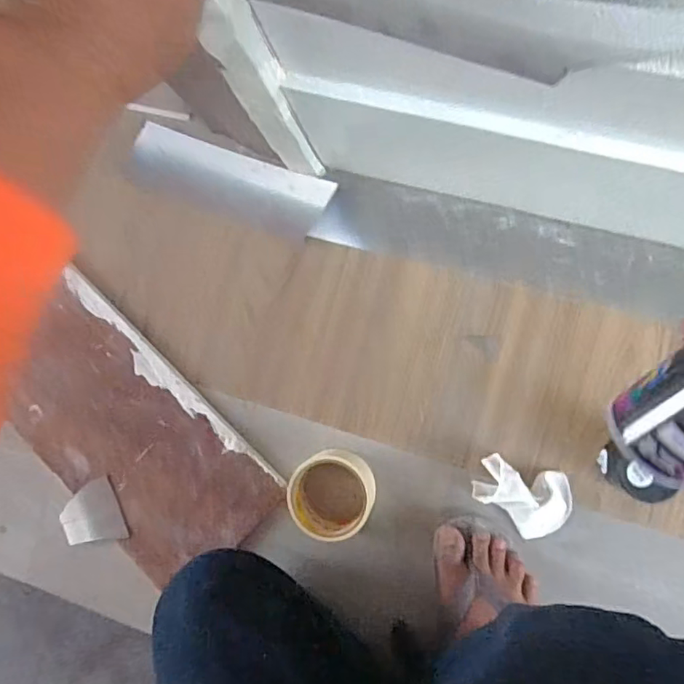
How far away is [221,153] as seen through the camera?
2.164 feet

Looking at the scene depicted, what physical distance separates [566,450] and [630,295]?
18.3 cm

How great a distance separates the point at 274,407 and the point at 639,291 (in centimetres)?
42.9

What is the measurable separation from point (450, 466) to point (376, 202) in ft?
1.026

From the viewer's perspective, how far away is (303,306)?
0.641 meters

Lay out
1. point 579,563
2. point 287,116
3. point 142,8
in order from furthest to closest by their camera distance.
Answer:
point 579,563
point 287,116
point 142,8

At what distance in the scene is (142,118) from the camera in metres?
0.657

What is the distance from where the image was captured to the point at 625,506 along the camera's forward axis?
57.2 centimetres

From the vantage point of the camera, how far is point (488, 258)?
1.980 ft

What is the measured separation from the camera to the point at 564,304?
0.588 m

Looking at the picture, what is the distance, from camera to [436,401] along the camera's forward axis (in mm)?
612

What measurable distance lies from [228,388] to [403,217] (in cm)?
28.8

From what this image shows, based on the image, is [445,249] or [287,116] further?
[445,249]

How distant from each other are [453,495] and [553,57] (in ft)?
1.454

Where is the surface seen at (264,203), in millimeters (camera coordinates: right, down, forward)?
(-92, -166, 646)

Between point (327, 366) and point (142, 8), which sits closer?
point (142, 8)

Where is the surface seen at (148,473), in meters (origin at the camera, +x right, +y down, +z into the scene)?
(-0.233, 0.158, 0.652)

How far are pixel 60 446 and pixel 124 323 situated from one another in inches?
6.65

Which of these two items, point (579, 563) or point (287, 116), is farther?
point (579, 563)

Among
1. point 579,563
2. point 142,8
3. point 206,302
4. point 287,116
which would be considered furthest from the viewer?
point 206,302

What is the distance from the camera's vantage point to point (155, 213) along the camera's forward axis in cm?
67.6

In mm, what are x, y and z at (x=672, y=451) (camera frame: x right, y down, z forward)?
(192, 64, 309)

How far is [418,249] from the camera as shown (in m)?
0.617
